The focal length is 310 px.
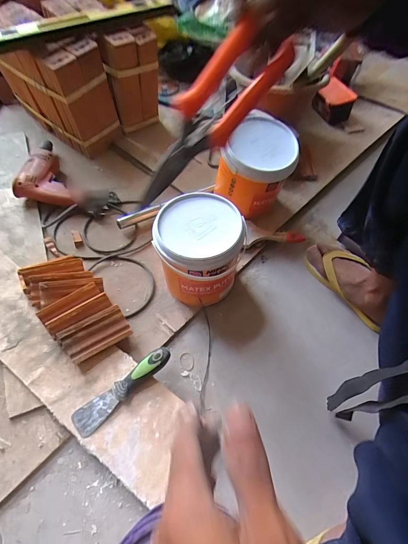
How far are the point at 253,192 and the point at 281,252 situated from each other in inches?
6.12

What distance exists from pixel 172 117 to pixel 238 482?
1.021 m

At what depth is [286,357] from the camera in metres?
0.571

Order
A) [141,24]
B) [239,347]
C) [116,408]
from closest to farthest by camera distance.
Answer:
[116,408]
[239,347]
[141,24]

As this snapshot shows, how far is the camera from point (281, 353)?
1.890 ft

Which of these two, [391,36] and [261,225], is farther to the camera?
[261,225]

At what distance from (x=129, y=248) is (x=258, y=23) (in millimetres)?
524

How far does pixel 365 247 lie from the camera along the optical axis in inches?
18.95

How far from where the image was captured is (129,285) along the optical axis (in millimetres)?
648

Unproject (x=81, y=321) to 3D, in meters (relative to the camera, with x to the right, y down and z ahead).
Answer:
(-0.214, 0.088, 0.540)

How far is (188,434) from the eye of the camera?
17.4 centimetres

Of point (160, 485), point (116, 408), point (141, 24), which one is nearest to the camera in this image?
point (160, 485)

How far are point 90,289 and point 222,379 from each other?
29.6cm

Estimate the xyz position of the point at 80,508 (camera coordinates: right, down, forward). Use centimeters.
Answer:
(-18.4, 35.5, 44.7)

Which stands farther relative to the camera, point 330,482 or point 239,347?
point 239,347

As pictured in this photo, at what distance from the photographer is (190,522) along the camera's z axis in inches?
4.80

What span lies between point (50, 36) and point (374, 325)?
2.945 ft

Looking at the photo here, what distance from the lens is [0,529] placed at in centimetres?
43.1

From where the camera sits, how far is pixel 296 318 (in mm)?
613

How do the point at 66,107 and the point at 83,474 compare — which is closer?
the point at 83,474

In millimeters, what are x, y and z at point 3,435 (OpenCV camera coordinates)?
(-323, 266, 493)

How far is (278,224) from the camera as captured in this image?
78.7 centimetres

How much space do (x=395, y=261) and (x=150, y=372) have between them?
15.69 inches
